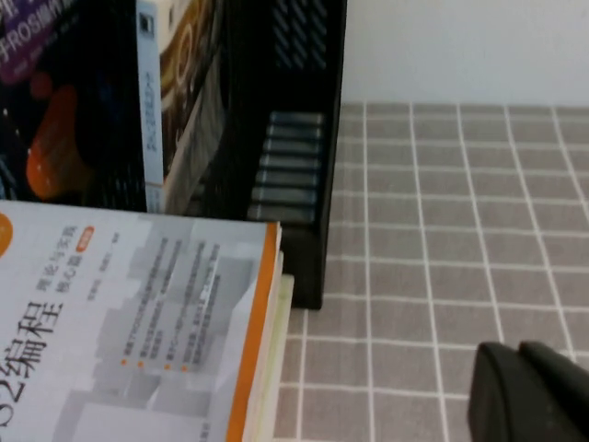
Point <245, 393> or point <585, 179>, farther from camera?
point <585, 179>
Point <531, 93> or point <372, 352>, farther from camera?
point <531, 93>
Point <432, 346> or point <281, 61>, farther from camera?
point <281, 61>
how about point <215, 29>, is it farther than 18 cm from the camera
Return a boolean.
true
